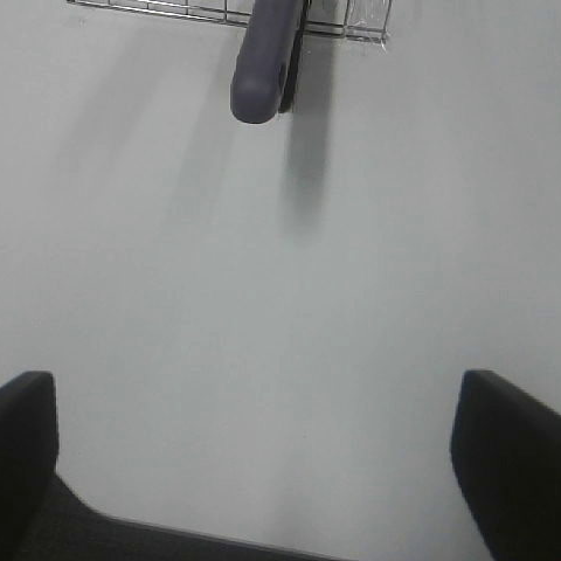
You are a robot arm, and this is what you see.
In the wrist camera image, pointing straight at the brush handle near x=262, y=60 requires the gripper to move up.
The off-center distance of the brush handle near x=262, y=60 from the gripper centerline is 8mm to the right.
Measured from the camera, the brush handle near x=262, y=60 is 313mm away.
